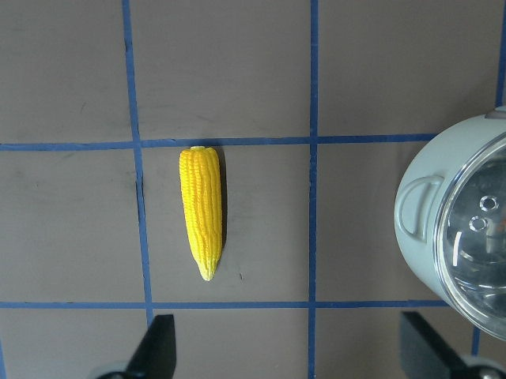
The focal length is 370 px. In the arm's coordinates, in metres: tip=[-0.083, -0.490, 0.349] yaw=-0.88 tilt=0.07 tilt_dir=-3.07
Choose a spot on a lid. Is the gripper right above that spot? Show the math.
Lid: pixel (470, 236)
Where the gripper would land: (275, 191)
Gap right in the image ≈ 0.243 m
Gap up in the image ≈ -0.049 m
Image right, in the arm's axes = (cos(yaw), sin(yaw)) = (cos(-0.88), sin(-0.88)) = (0.637, -0.771)
Image up, in the arm's axes = (-sin(yaw), cos(yaw)) = (0.771, 0.637)
Move = gap right · image right + gap up · image up = 0.243 · (0.637, -0.771) + (-0.049) · (0.771, 0.637) = (0.117, -0.219) m
New position = tip + move = (-0.083, -0.490) + (0.117, -0.219) = (0.034, -0.709) m
Length of the move = √(0.117² + (-0.219)²) = 0.248 m
Lined up (within 0.02 m)? 0.248 ≥ 0.02, so no
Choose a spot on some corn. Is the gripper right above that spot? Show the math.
Corn: pixel (199, 165)
Where the gripper would land: (275, 191)
Gap right in the image ≈ -0.094 m
Gap up in the image ≈ 0.040 m
Image right, in the arm's axes = (cos(yaw), sin(yaw)) = (cos(-0.88), sin(-0.88)) = (0.637, -0.771)
Image up, in the arm's axes = (-sin(yaw), cos(yaw)) = (0.771, 0.637)
Move = gap right · image right + gap up · image up = -0.094 · (0.637, -0.771) + 0.040 · (0.771, 0.637) = (-0.029, 0.098) m
New position = tip + move = (-0.083, -0.490) + (-0.029, 0.098) = (-0.112, -0.392) m
Length of the move = √((-0.029)² + 0.098²) = 0.102 m
Lined up (within 0.02 m)? 0.102 ≥ 0.02, so no
